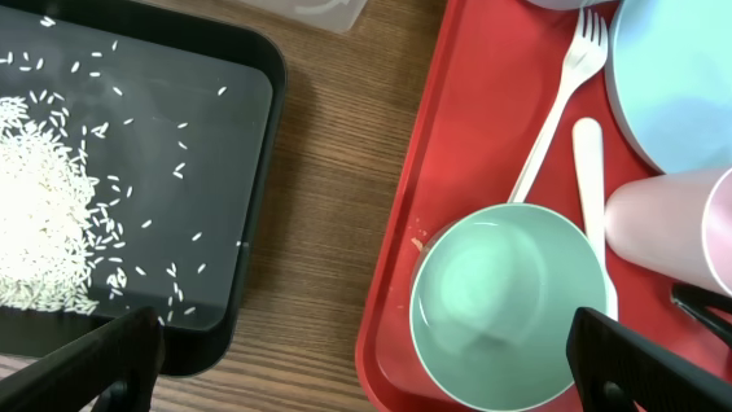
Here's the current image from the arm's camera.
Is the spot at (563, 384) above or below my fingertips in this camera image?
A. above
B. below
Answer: B
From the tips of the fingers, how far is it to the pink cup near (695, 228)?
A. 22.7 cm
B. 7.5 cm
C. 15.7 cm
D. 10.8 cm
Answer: A
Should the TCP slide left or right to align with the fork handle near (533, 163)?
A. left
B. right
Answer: B
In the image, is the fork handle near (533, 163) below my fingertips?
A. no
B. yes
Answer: A
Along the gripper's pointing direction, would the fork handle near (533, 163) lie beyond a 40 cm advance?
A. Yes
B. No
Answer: B
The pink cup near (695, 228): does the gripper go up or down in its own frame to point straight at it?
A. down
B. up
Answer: A
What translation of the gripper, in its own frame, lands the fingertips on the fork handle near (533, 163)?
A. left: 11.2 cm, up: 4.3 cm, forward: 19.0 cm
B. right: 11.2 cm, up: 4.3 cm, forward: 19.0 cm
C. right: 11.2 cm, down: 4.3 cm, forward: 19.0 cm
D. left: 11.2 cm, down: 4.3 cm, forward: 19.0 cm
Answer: C
